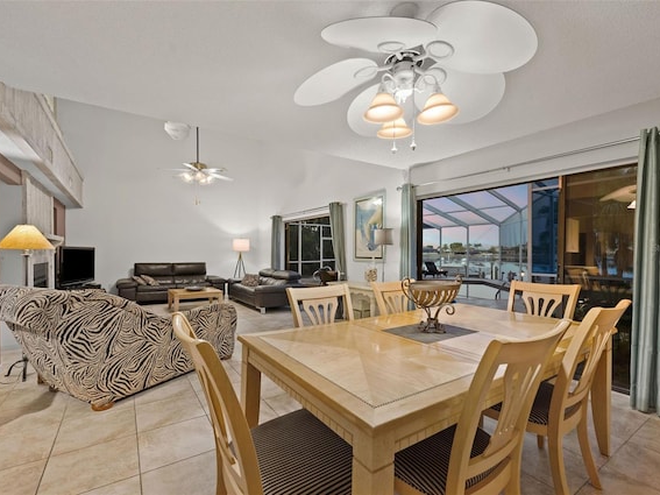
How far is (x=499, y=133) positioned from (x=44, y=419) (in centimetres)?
422

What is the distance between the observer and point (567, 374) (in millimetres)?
1361

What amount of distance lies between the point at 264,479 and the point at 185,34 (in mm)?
1908

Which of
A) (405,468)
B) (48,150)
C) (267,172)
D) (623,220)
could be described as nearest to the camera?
(405,468)

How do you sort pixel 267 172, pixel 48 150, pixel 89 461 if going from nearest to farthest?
pixel 89 461 < pixel 48 150 < pixel 267 172

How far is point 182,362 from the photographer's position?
9.67 ft

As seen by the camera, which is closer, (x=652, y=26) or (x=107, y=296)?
(x=652, y=26)

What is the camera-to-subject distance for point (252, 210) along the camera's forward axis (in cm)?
884

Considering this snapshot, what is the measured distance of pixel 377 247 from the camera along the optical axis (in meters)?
5.28

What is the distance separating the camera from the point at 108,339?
7.82 feet

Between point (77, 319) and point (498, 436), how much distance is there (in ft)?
8.33

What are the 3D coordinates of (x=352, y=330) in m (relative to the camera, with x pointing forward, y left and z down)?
(1.80, -0.12, 0.45)

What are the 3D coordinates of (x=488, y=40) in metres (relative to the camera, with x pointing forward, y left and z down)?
(1.22, -0.58, -0.76)

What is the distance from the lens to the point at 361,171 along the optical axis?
5638 mm

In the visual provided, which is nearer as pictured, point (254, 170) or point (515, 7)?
point (515, 7)

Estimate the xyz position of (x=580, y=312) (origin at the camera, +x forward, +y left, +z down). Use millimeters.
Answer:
(3181, -2361, 616)

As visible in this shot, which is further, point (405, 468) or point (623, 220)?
point (623, 220)

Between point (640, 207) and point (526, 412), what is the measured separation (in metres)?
2.28

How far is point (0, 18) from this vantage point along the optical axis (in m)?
1.44

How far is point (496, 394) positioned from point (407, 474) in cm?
40

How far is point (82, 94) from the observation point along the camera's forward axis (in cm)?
214

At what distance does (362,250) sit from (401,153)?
2225 millimetres

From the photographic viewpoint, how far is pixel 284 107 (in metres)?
2.43
